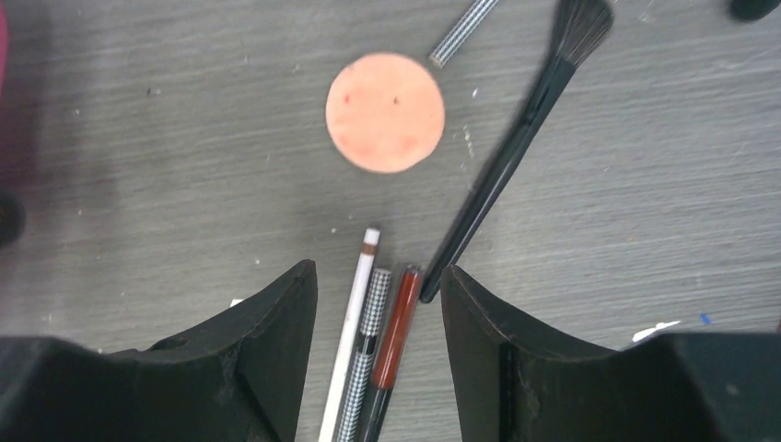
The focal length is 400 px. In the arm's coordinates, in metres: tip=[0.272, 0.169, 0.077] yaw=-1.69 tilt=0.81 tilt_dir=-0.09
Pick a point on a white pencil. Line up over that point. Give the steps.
White pencil: at (372, 234)
Going straight down, the gripper lands at: (382, 251)
Offset right in the picture: about -0.005 m
Offset up in the picture: about 0.009 m
Picture right, in the arm's axes = (cos(yaw), sin(yaw)) = (cos(-1.69), sin(-1.69)) = (-0.119, -0.993)
Picture up, in the arm's axes = (-sin(yaw), cos(yaw)) = (0.993, -0.119)
Move = offset right * picture right + offset up * picture up = -0.005 * (-0.119, -0.993) + 0.009 * (0.993, -0.119) = (0.010, 0.004) m
New position = tip + move = (0.272, 0.169) + (0.010, 0.004) = (0.282, 0.173) m
Distance to move = sqrt(0.010^2 + 0.004^2) = 0.011 m
Lined up to begin with (within 0.02 m)? 0.011 < 0.02, so yes
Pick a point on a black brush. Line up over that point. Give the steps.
Black brush: at (589, 34)
Going straight down, the gripper lands at: (382, 251)
Offset right in the picture: about 0.103 m
Offset up in the picture: about 0.109 m
Picture right, in the arm's axes = (cos(yaw), sin(yaw)) = (cos(-1.69), sin(-1.69)) = (-0.119, -0.993)
Picture up, in the arm's axes = (-sin(yaw), cos(yaw)) = (0.993, -0.119)
Move = offset right * picture right + offset up * picture up = 0.103 * (-0.119, -0.993) + 0.109 * (0.993, -0.119) = (0.096, -0.115) m
New position = tip + move = (0.272, 0.169) + (0.096, -0.115) = (0.368, 0.054) m
Distance to move = sqrt(0.096^2 + (-0.115)^2) = 0.150 m
Lined up to begin with (within 0.02 m)? 0.150 >= 0.02, so no
